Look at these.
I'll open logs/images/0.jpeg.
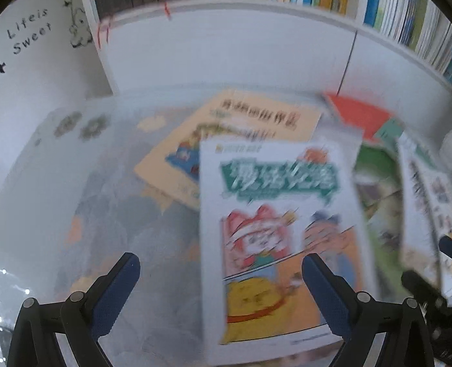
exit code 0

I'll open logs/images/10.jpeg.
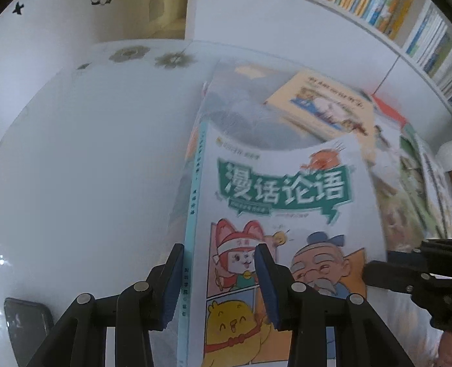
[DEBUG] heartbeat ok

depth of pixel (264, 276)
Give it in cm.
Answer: 9.2 centimeters
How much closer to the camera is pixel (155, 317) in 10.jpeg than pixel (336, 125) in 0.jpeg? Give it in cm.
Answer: 19.0 centimeters
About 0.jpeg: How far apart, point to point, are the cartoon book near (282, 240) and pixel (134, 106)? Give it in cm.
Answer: 34.7 centimeters
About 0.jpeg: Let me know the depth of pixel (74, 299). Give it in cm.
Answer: 5.6 centimeters
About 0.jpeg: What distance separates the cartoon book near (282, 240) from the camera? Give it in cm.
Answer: 16.5 centimeters
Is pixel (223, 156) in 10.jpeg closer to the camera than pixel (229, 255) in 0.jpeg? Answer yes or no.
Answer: no
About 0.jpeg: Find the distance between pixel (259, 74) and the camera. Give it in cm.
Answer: 33.7 centimeters
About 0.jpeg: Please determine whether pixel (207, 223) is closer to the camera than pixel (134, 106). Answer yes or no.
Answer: yes
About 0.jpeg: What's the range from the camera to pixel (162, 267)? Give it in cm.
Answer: 16.6 centimeters
